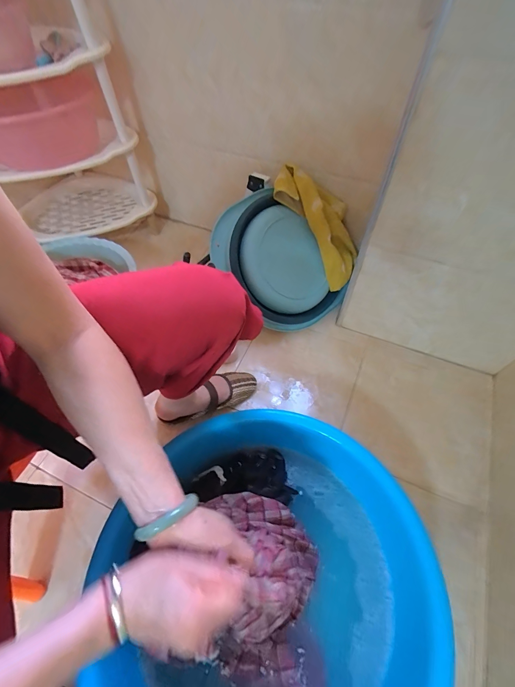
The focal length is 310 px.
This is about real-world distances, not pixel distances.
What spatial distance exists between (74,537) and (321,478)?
19.78 inches

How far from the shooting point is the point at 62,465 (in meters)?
0.663

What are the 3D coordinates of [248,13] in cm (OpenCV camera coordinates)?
(-1.8, -66.6, 62.2)

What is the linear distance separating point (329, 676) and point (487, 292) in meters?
0.718

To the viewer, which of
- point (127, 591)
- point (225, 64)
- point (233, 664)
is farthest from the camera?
point (225, 64)

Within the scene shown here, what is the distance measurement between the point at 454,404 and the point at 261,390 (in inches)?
18.46

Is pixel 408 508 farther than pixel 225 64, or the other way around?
pixel 225 64

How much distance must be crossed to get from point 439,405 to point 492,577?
0.340m

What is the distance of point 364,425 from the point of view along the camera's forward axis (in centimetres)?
72.3

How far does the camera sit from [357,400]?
76.0cm

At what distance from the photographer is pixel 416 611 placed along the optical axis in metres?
0.462

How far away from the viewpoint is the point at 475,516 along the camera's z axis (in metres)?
0.620

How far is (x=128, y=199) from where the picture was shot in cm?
107.9

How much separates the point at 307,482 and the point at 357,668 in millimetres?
254

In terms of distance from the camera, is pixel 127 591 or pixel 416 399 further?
pixel 416 399

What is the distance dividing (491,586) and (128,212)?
4.294 ft

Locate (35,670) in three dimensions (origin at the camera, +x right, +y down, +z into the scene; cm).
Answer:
(-16.3, 24.0, 22.6)

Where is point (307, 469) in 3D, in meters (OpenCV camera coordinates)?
(0.098, 0.245, 0.602)

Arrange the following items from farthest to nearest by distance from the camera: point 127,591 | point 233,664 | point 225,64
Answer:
1. point 225,64
2. point 233,664
3. point 127,591

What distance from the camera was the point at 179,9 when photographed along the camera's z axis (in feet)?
2.187

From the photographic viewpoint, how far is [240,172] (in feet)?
2.933

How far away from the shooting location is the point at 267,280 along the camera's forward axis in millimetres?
766

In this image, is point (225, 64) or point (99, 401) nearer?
point (99, 401)
